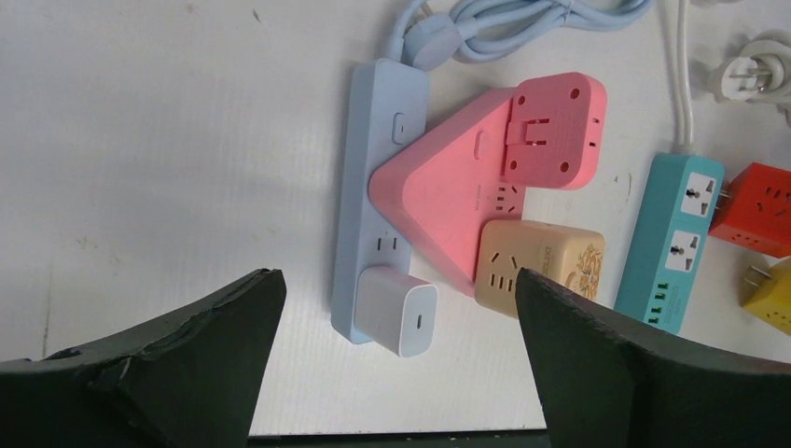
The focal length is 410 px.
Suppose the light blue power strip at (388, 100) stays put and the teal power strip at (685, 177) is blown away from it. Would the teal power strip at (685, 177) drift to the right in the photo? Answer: Yes
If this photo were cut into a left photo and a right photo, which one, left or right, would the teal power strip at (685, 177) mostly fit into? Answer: Right
